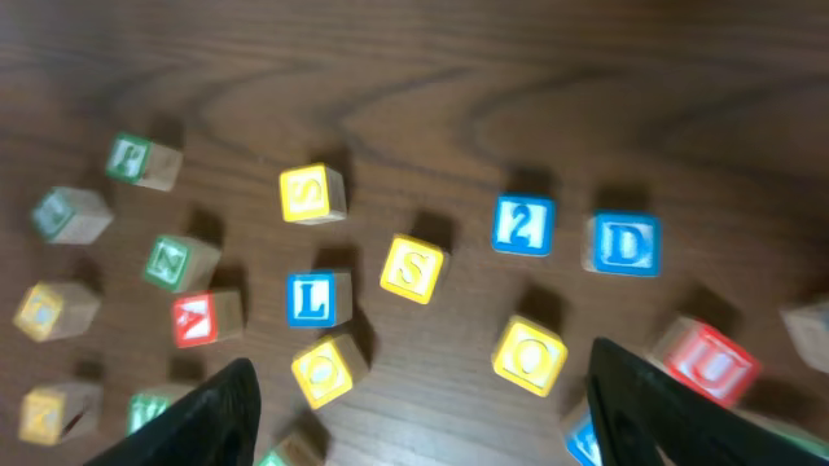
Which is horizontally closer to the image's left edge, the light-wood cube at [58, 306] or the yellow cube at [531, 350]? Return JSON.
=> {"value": "the light-wood cube"}
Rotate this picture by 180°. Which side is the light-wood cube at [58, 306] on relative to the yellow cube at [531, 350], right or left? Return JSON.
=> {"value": "right"}
